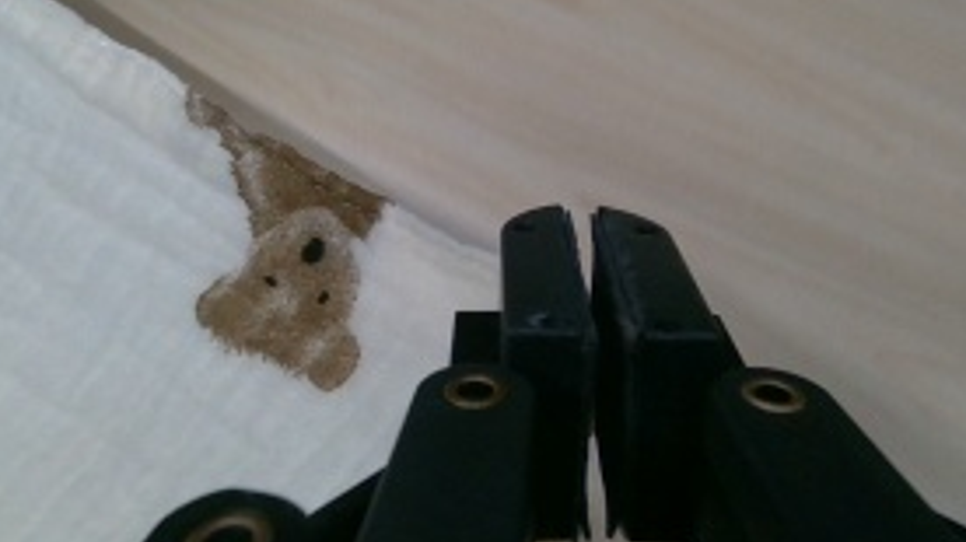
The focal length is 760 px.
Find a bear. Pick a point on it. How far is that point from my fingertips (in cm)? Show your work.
Where the fingertips would meet: pixel (563, 257), depth ≈ 11.2 cm
Bear: pixel (274, 309), depth ≈ 16.8 cm
Ahead = object depth - fingertip depth = 16.8 - 11.2 = 5.6 cm
Right of the fingertips ≈ -5.9 cm
Down from the fingertips ≈ 1.5 cm
Straight-line distance = sqrt(ahead^2 + right^2 + down^2) = sqrt(5.6^2 + (-5.9)^2 + 1.5^2) = 8.3 cm
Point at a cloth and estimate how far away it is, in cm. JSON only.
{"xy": [33, 215], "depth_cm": 18.7}
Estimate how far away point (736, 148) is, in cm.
18.9
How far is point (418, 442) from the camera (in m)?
0.06
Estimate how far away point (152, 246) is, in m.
0.18
